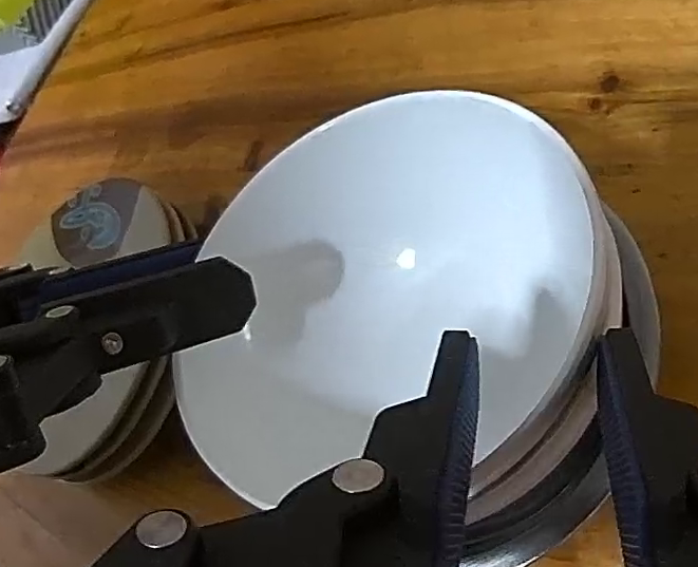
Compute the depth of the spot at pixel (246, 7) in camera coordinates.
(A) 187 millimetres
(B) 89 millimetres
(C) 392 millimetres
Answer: C
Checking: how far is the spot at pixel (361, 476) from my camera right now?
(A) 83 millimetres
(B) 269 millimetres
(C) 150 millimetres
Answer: A
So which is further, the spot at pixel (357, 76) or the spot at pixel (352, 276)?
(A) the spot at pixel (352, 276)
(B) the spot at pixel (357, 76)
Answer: B
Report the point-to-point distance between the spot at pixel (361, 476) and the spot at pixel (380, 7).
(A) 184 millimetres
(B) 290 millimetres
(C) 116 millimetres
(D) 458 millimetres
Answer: B
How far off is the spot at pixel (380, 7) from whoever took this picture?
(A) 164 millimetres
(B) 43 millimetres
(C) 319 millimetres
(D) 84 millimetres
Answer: C
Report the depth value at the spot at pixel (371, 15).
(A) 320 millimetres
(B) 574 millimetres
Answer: A
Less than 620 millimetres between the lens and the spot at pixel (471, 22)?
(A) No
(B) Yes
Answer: B
